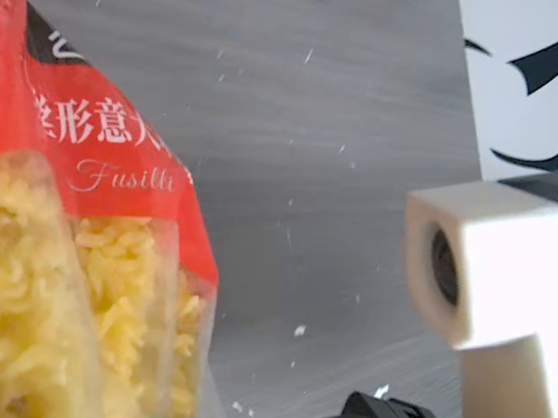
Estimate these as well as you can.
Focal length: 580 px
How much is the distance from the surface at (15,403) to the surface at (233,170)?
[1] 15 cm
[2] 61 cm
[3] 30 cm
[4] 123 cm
3

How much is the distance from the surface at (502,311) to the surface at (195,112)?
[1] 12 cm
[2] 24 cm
2

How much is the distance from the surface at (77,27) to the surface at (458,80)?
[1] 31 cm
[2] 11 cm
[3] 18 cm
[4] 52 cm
4

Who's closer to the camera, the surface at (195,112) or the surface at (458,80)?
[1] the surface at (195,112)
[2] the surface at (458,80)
1

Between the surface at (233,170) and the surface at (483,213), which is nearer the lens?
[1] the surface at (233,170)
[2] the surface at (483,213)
2

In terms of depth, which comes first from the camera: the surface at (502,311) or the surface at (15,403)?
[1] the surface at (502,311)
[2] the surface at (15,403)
2

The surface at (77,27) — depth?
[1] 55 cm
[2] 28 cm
2

